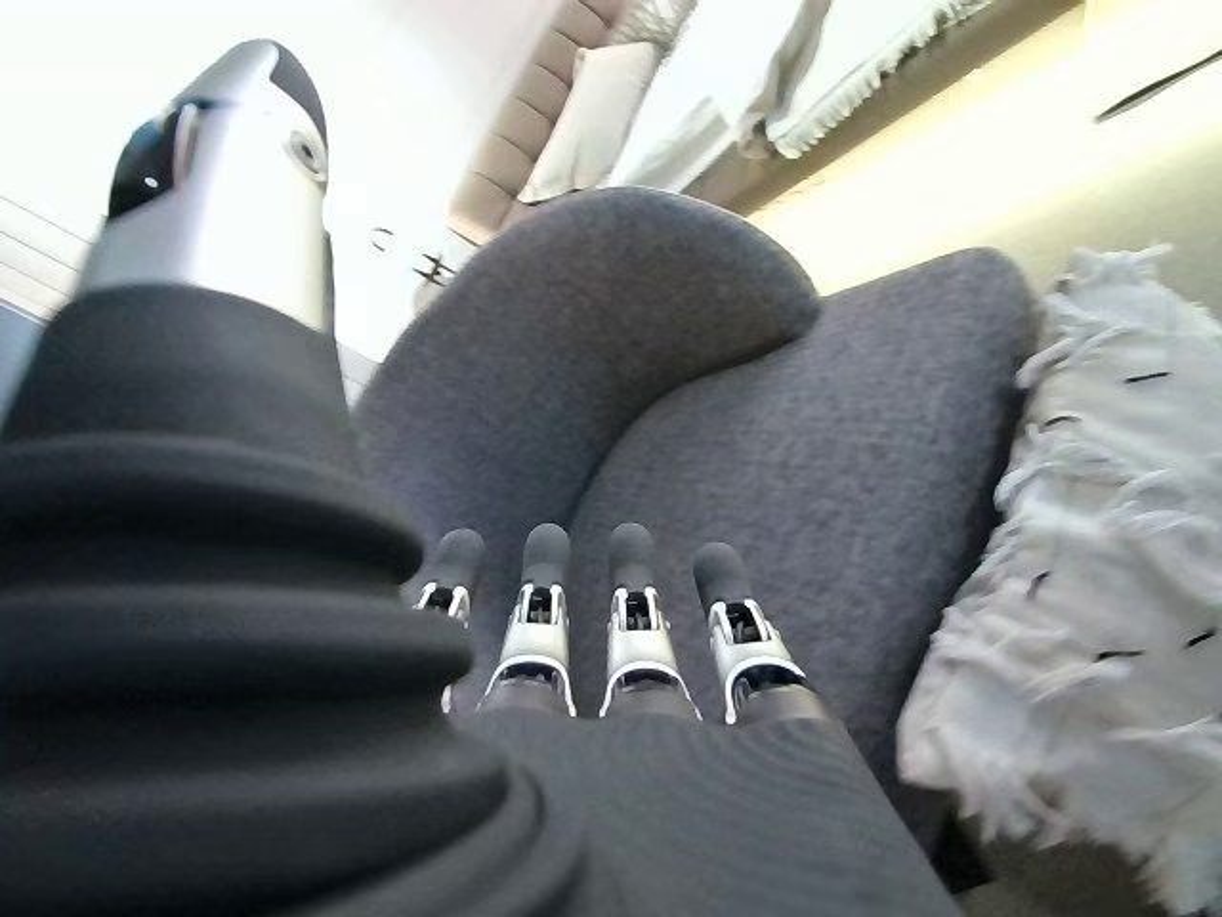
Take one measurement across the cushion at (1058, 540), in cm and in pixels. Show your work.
Physical size ≈ 40.3 cm
Opposite edges: (1058, 279), (1058, 843)
Size in the image = 843 - 279 = 564 px
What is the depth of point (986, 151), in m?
1.147
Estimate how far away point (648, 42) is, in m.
2.235
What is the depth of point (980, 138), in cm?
115.7
